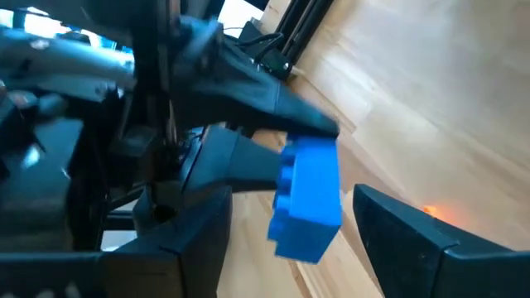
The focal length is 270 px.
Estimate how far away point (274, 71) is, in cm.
42.8
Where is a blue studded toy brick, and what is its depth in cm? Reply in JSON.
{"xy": [304, 226], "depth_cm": 9.9}
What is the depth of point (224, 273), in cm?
51.1
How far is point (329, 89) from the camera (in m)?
0.372
